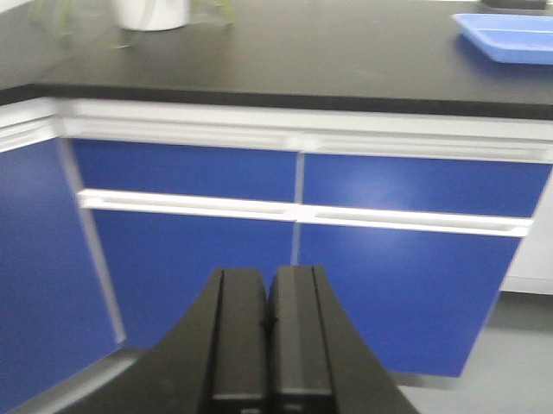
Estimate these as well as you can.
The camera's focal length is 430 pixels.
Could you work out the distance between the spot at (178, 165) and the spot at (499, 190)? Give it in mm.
~517 mm
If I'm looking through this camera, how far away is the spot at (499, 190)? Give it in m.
Estimated at 0.680 m.
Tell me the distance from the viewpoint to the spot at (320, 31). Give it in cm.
I'd say 86.1 cm.
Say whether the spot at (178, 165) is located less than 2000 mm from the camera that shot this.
Yep.
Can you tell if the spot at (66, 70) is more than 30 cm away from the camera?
Yep.
